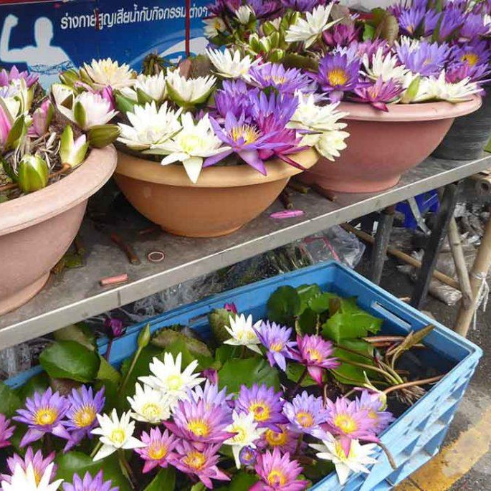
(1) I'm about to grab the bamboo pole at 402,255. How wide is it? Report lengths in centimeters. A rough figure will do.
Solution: 3 cm.
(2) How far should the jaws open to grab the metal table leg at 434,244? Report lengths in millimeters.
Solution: 36 mm.
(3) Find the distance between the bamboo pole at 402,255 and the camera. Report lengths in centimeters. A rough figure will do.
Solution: 215 cm.
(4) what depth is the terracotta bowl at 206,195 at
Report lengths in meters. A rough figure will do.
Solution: 1.01 m.
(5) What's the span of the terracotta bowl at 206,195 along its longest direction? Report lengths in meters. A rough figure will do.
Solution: 0.30 m.
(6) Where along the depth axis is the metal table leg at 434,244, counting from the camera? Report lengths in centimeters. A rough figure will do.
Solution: 171 cm.
